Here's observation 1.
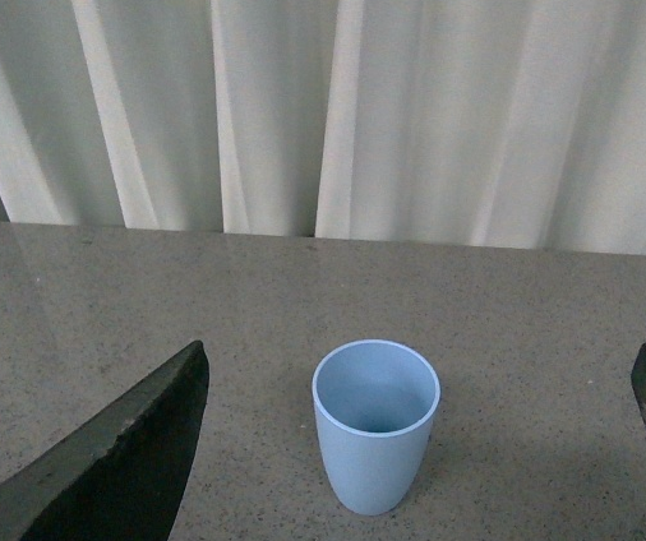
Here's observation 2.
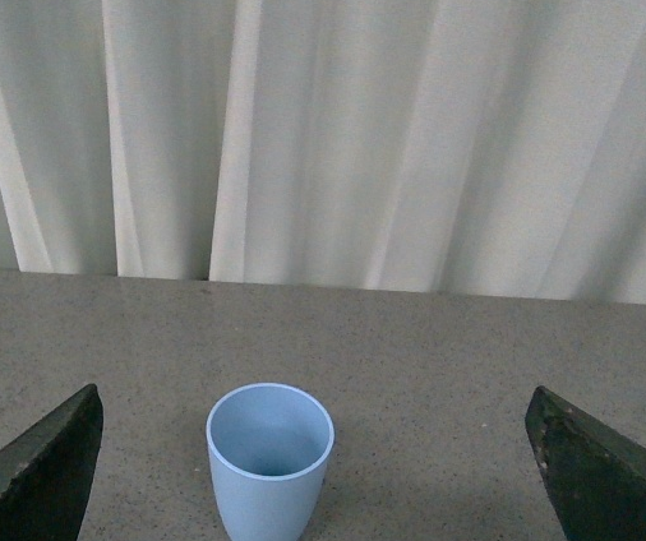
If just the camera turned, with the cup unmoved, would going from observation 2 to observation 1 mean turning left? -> Yes.
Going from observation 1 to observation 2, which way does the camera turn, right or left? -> Right.
